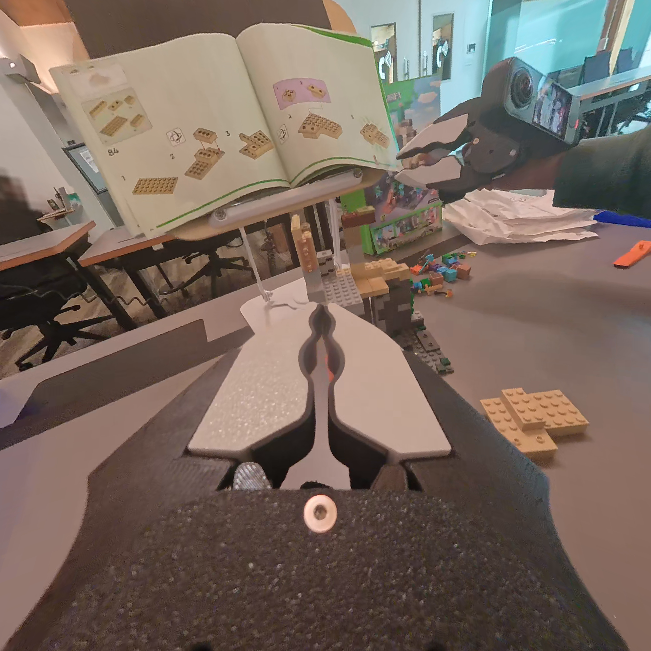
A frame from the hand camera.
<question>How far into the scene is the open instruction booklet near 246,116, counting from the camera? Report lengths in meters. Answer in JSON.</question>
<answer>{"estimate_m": 0.32}</answer>
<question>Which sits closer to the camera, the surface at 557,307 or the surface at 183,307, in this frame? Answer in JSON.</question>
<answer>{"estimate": "surface at 557,307"}</answer>
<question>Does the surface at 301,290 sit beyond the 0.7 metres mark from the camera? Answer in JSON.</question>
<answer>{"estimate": false}</answer>
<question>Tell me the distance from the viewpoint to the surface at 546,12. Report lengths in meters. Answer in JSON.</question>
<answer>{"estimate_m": 4.05}</answer>
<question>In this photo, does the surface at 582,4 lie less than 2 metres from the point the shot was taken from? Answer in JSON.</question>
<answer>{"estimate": false}</answer>
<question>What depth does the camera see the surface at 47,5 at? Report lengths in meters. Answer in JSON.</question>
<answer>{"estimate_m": 4.17}</answer>
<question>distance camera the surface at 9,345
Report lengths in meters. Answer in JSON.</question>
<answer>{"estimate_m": 2.32}</answer>
